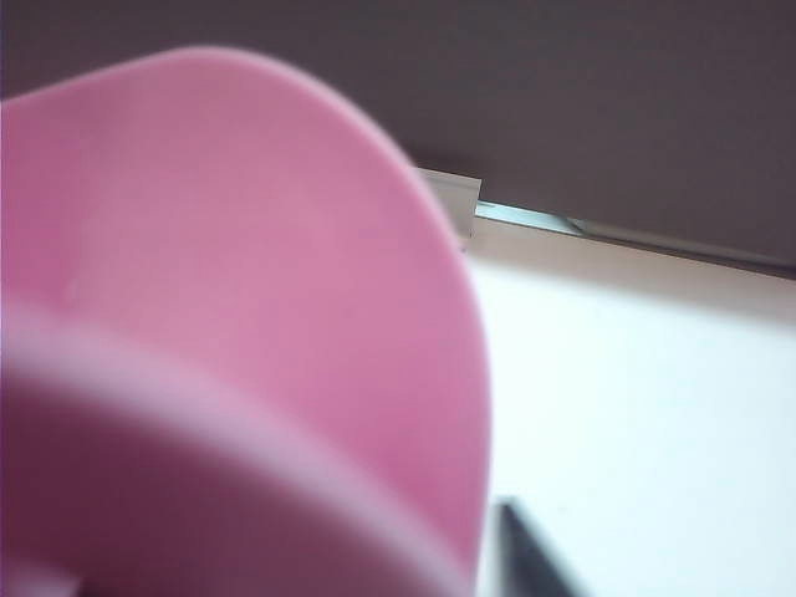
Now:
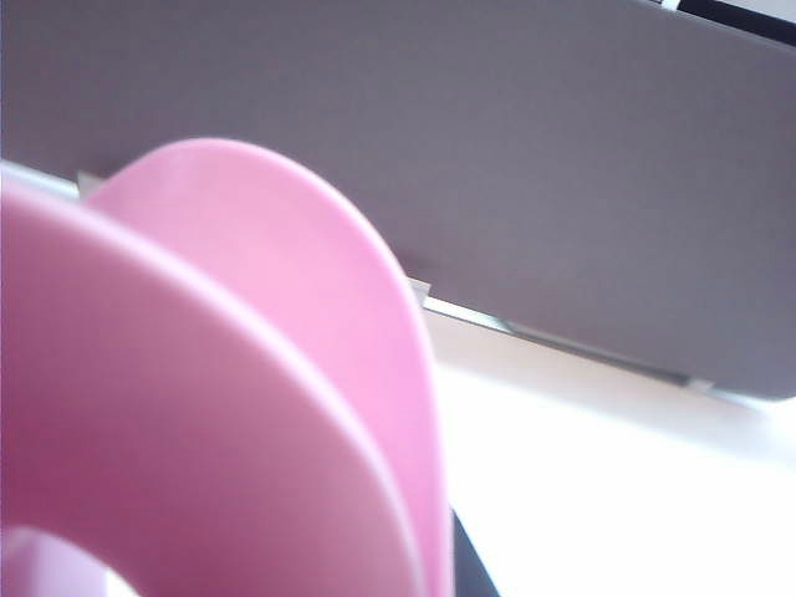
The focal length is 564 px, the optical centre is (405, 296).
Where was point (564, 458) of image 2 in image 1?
[645, 337]
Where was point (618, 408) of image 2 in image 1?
[717, 295]
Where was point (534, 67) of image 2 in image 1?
out of view
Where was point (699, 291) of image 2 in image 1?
out of view
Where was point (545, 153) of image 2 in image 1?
out of view
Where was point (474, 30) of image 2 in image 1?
out of view
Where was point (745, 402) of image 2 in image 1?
out of view
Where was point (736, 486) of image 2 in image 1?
out of view
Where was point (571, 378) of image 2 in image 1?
[658, 270]
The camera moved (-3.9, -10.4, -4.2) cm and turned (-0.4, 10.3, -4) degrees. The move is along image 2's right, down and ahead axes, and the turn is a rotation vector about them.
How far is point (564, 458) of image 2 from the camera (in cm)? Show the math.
Match in image 1: (645, 337)
Lens distortion: small
With the camera's turn undone = (645, 337) rotated by (0.4, -10.3, 4) degrees = (530, 343)
Shift in y = 343 − 458 = -115 px
Pixels from centre = 343 − 296 = 47 px
Depth = (focal length × move down − pixels from centre × move ahead) / shift = (564 × (-10.4) − 47 × (-4.2)) / (-115) = (-5865.6 − (-197.4)) / (-115) = -5668.2 / (-115) = 49.3 cm
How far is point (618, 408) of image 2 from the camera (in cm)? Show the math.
Match in image 1: (717, 295)
Lens distortion: small
With the camera's turn undone = (717, 295) rotated by (0.4, -10.3, 4) degrees = (595, 308)
Shift in y = 308 − 408 = -100 px
Pixels from centre = 308 − 296 = 12 px
Depth = (focal length × move down − pixels from centre × move ahead) / shift = (564 × (-10.4) − 12 × (-4.2)) / (-100) = (-5865.6 − (-50.4)) / (-100) = -5815.2 / (-100) = 58.2 cm
